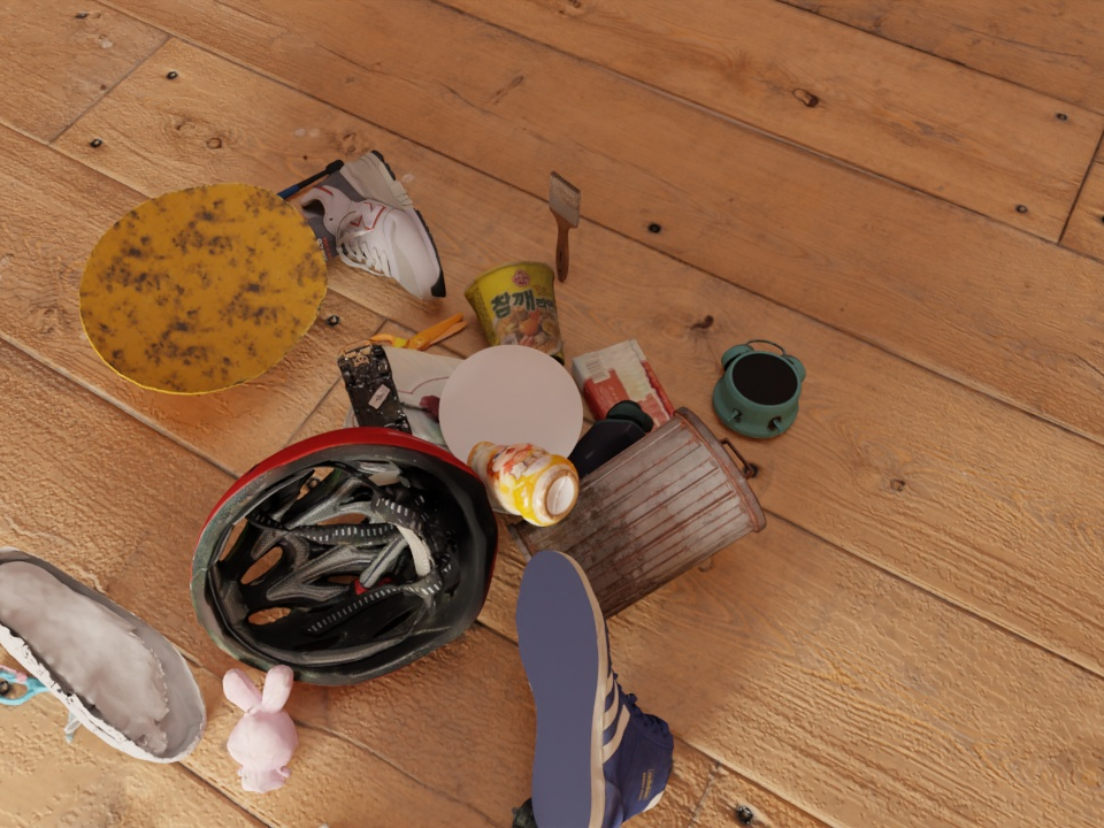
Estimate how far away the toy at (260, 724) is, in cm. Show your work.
Edge pixels: (271, 667), (279, 789)
Real size across the line of sight: about 10.5 cm
Size in pixels = sqrt((279 - 271)^2 + (789 - 667)^2) = 122 px
Focal length: about 1060 px
Depth = focal length * real size / size in pixels = 1060 * 10.5 / 122 = 91.2 cm
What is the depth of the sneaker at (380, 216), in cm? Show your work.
Edge pixels: (344, 163), (435, 298)
Real size across the line of sight: about 18.5 cm
Size in pixels = sqrt((435 - 344)^2 + (298 - 163)^2) = 163 px
Depth = focal length * real size / size in pixels = 1060 * 18.5 / 163 = 120.3 cm
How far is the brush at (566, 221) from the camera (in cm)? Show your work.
Edge pixels: (562, 176), (562, 283)
Real size across the line of sight: about 11.6 cm
Size in pixels = 283 - 176 = 107 px
Depth = focal length * real size / size in pixels = 1060 * 11.6 / 107 = 114.9 cm
